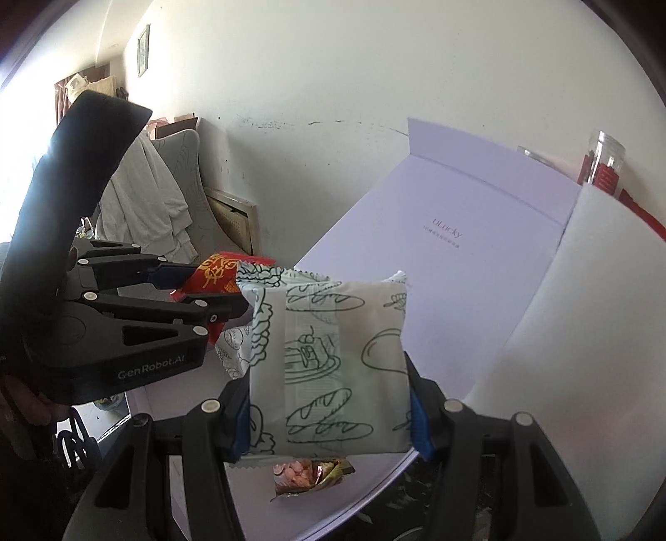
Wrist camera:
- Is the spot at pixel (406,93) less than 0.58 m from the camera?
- yes
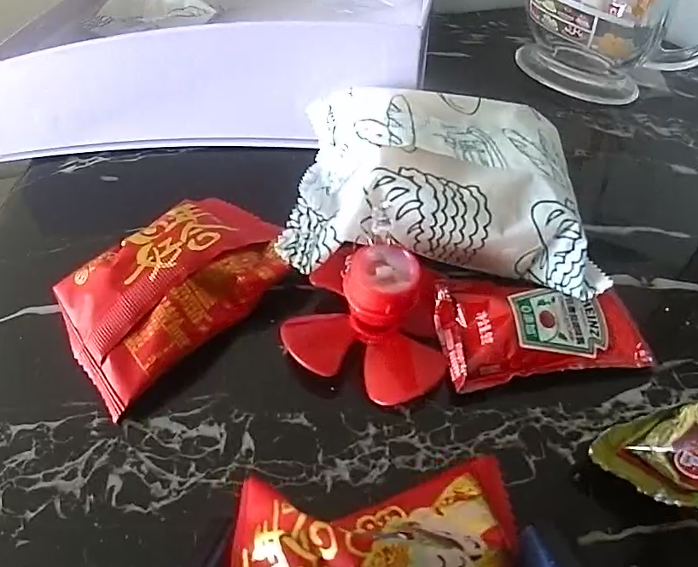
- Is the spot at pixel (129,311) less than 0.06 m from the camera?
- no
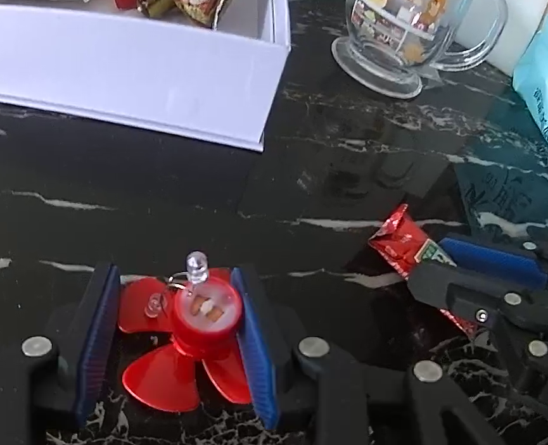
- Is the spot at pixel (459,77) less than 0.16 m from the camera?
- no
